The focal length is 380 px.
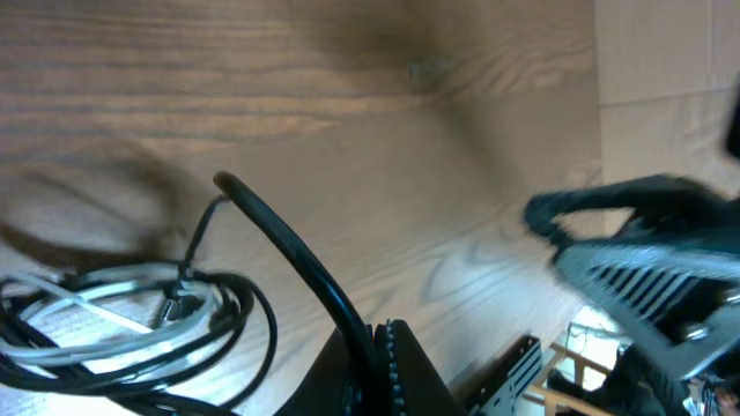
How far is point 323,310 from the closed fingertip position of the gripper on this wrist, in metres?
0.27

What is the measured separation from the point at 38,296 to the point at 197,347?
0.318 ft

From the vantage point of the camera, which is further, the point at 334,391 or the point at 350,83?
the point at 350,83

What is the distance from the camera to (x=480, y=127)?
491 millimetres

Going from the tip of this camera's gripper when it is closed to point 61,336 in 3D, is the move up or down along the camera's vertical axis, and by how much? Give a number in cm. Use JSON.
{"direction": "down", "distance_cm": 4.5}

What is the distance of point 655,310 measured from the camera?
151mm

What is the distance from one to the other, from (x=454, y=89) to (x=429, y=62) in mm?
52

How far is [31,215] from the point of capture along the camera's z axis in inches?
8.43

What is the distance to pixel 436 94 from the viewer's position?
431 mm

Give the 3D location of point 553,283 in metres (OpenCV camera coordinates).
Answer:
(0.321, 0.134, 0.665)

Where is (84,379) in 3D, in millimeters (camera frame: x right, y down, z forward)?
(-170, 101, 219)

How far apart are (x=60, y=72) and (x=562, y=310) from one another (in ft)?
2.53

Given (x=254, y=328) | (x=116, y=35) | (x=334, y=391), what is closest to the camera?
(x=334, y=391)

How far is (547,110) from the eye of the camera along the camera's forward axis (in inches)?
23.89

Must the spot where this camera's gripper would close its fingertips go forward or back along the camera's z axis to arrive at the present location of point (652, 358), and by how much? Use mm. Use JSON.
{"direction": "forward", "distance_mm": 60}

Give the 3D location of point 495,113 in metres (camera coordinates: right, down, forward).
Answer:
(0.167, -0.129, 0.511)

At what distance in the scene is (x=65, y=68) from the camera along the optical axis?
0.720ft

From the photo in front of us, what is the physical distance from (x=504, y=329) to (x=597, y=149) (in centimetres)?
44.1

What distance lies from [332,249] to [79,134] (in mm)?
206

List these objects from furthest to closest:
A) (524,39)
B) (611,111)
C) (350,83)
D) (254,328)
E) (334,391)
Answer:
1. (611,111)
2. (524,39)
3. (350,83)
4. (254,328)
5. (334,391)

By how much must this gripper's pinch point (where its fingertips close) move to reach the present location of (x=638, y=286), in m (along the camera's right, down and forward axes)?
(0.108, -0.003, 0.054)

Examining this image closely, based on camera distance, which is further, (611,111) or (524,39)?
(611,111)

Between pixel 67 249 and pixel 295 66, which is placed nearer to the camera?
pixel 67 249

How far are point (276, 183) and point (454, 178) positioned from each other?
237 millimetres

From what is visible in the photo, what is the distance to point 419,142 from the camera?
41.8 cm

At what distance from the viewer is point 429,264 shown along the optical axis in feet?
1.46

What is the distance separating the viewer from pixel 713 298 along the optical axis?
144 mm
